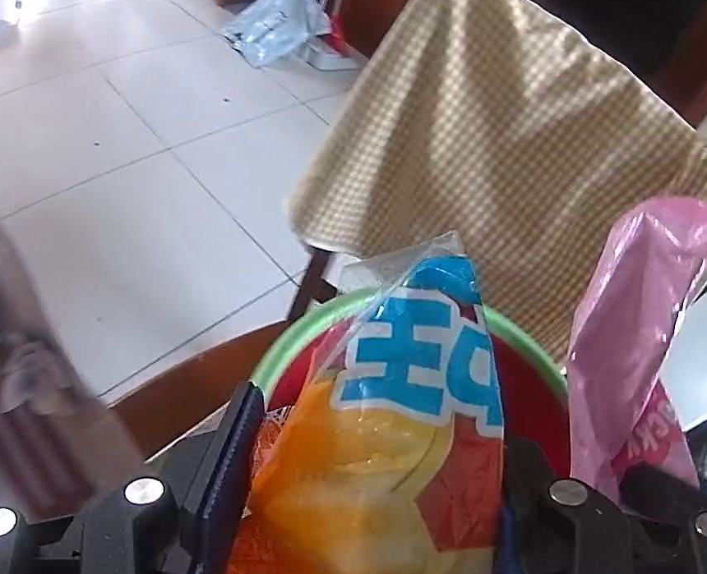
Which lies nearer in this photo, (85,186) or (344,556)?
(344,556)

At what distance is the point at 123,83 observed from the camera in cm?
158.2

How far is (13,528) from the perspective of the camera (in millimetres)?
62

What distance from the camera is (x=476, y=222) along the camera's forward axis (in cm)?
51.5

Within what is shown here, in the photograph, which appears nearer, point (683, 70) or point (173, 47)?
point (173, 47)

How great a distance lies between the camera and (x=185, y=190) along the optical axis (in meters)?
1.381

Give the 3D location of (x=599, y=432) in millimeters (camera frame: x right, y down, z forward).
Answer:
(87, 52, 160)

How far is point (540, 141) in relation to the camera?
1.481 feet

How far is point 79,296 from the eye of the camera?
1081mm

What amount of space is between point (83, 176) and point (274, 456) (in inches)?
57.54

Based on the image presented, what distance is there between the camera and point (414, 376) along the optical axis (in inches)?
3.41

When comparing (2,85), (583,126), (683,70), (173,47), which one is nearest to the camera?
(583,126)

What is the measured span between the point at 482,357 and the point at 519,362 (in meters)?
0.273

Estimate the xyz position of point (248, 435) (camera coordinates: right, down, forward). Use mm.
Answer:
(-21, 30, 98)

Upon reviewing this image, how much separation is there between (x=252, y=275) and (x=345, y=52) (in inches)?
48.00

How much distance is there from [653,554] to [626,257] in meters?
0.122

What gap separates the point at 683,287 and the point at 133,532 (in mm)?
173

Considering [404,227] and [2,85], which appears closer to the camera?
[404,227]

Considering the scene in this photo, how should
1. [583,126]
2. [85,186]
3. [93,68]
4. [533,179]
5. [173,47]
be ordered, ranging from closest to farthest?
[583,126], [533,179], [85,186], [93,68], [173,47]

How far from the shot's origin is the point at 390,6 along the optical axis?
1.966 m

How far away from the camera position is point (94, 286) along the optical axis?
1.113 m

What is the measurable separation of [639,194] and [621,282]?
321 millimetres

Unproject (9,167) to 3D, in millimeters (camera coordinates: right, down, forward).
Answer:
(-1019, -347, 1213)
